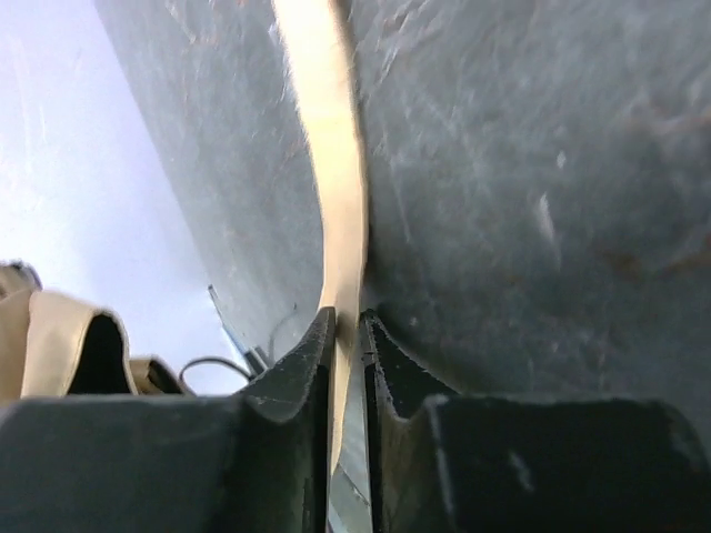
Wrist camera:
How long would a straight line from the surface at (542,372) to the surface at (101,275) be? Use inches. Just about 26.4 inches.
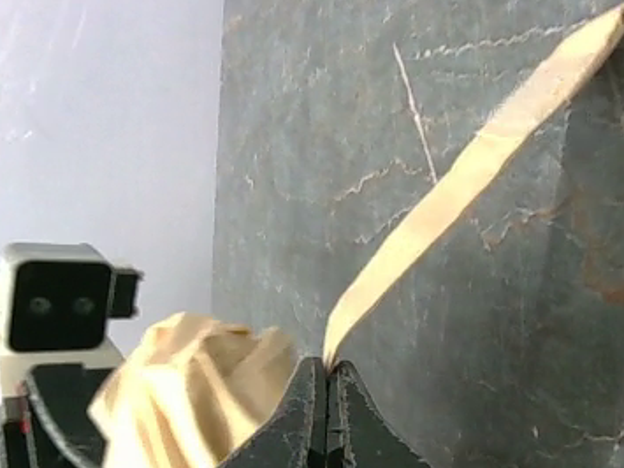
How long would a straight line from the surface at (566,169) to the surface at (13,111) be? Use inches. Just about 21.7 inches.
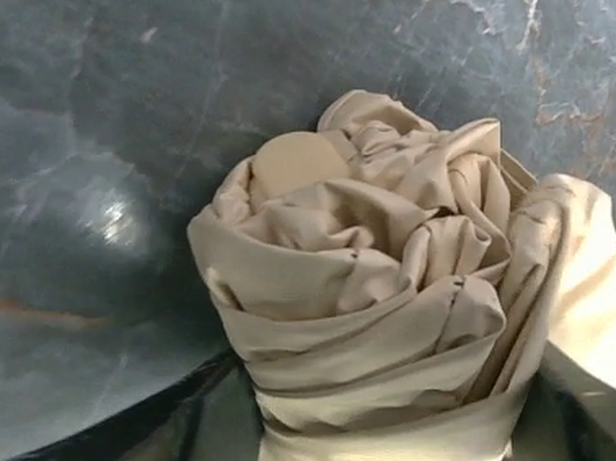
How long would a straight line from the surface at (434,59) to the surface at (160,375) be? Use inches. Just about 3.5 inches.
